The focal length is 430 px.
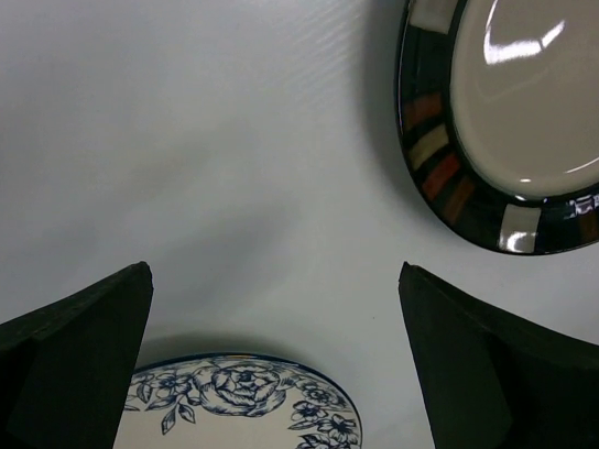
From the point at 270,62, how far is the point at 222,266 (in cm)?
10.9

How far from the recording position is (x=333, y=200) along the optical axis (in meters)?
0.231

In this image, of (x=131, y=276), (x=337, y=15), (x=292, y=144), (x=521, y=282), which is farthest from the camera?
(x=521, y=282)

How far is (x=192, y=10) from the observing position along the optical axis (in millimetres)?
175

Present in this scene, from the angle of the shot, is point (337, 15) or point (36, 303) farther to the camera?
point (36, 303)

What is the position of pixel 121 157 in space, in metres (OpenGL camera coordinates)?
(-0.082, 0.031, -0.196)

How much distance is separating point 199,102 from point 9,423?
0.485ft

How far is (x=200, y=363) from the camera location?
0.817 ft

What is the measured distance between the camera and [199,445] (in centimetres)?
28.9

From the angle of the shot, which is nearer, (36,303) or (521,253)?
(36,303)

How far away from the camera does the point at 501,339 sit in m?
0.081

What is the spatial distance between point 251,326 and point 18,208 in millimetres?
137

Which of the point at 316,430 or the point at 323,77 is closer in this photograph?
the point at 323,77

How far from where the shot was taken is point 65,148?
0.617 ft

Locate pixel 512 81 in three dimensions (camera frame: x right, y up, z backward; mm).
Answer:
(106, 71, -214)

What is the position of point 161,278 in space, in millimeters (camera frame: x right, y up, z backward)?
(-74, -29, -229)

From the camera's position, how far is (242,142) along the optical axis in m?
0.205

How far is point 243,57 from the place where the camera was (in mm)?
188

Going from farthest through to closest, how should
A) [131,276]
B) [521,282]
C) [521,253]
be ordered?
1. [521,282]
2. [521,253]
3. [131,276]

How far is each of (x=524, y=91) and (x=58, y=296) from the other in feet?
0.855

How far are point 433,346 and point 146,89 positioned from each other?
0.502ft

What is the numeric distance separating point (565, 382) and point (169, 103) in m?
0.177

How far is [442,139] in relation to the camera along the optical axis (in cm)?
21.1
